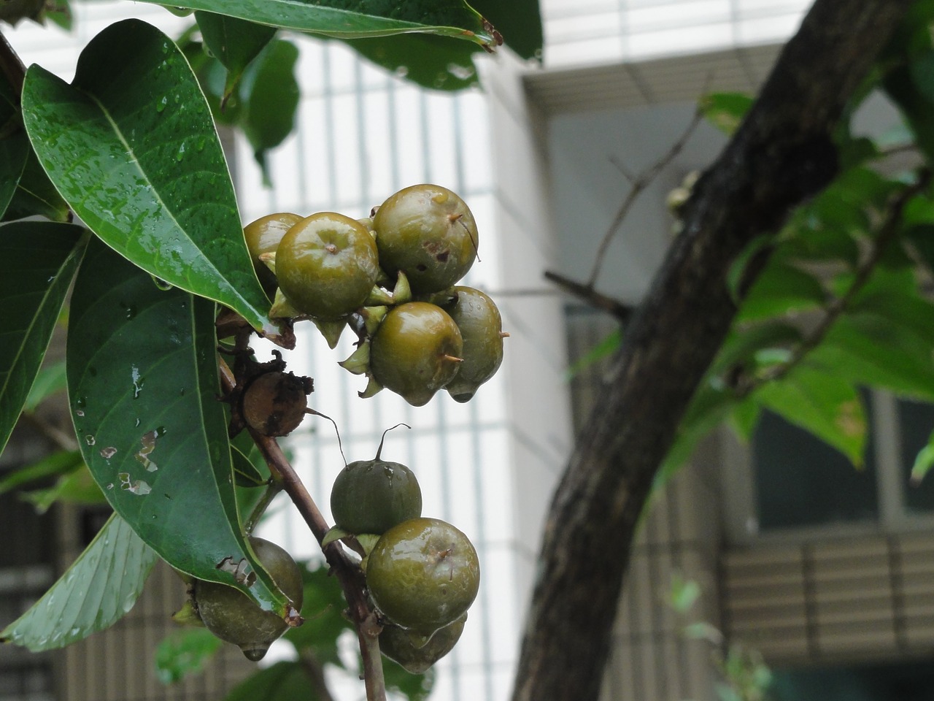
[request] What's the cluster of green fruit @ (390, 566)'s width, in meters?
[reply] 0.062 meters
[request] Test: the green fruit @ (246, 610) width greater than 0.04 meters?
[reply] no
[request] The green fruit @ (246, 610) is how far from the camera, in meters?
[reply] 0.384 meters
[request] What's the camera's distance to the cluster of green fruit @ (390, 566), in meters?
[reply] 0.375 meters
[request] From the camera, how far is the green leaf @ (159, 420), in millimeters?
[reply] 373 millimeters
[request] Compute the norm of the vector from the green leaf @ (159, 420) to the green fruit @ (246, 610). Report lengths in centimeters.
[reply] 4.6 centimeters
